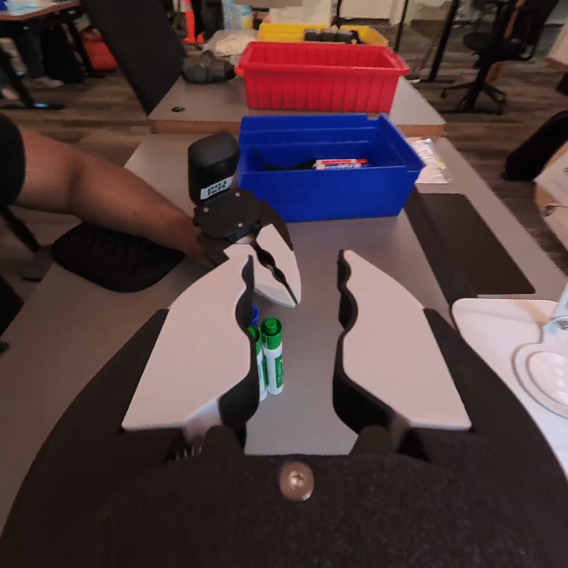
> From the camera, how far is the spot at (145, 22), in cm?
That's 101 centimetres.
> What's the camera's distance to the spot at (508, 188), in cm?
It's 194 centimetres away.
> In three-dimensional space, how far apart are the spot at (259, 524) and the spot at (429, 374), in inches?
Around 2 inches.
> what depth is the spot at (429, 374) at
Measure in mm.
Close to 71 millimetres.
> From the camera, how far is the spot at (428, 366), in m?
Depth: 0.07 metres.
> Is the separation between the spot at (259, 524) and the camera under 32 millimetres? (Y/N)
N
